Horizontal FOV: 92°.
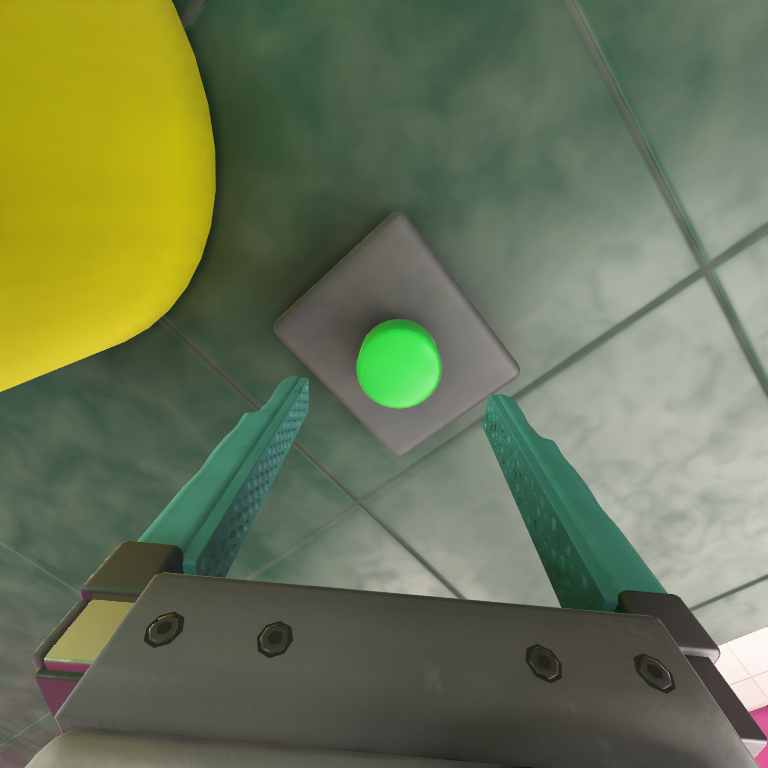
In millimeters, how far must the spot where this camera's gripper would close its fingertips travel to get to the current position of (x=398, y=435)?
74

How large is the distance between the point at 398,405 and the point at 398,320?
0.045m

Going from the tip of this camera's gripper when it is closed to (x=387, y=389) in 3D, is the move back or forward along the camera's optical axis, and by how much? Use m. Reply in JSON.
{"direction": "forward", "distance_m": 0.020}

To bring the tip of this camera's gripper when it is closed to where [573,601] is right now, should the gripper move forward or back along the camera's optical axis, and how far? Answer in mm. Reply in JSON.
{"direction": "back", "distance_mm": 85}

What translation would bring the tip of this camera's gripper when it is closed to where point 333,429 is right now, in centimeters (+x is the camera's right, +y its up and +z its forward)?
(-4.3, -2.5, 10.4)

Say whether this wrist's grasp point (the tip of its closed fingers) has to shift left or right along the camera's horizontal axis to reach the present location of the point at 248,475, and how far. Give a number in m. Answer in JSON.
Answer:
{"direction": "left", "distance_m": 0.042}

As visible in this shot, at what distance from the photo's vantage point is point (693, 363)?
244mm

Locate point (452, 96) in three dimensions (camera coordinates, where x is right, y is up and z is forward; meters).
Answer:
(0.036, 0.151, 0.193)

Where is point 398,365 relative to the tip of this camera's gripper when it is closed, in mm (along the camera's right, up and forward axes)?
(1, 18, 15)

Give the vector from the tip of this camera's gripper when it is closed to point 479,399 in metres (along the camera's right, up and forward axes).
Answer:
(0.053, -0.001, 0.059)

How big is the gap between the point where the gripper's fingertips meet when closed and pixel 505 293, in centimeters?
11.5

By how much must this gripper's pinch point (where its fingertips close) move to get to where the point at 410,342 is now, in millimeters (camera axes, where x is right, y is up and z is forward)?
(7, 29, 11)

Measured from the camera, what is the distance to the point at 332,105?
196 mm

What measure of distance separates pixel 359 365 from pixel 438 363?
0.130ft

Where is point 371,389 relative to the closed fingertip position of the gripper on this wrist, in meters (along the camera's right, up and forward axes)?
(-0.012, 0.006, 0.021)

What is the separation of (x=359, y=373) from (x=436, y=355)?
1.57 inches

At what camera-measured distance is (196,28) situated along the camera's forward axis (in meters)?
0.185

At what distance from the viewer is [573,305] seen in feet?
0.762

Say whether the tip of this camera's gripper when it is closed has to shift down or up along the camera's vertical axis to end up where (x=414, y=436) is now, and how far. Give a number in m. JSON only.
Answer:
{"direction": "down", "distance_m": 0.026}

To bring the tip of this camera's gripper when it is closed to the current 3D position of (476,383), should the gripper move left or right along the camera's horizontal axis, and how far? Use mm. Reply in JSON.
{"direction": "right", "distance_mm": 50}
